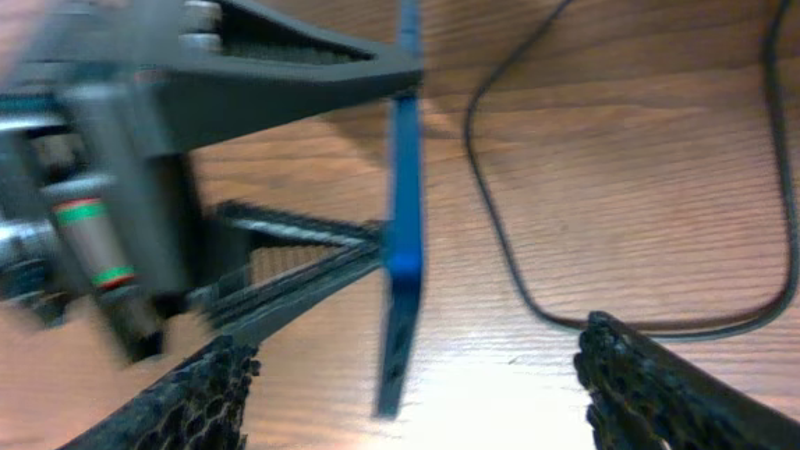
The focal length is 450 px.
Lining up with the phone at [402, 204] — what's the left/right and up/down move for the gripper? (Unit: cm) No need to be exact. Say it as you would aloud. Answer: zero centimetres to the right, three centimetres up
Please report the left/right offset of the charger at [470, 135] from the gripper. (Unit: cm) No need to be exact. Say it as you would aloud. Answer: five centimetres to the right
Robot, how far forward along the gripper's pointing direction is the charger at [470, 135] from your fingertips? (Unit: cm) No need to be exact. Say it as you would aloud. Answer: twenty-one centimetres
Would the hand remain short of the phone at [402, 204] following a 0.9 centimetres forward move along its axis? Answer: yep
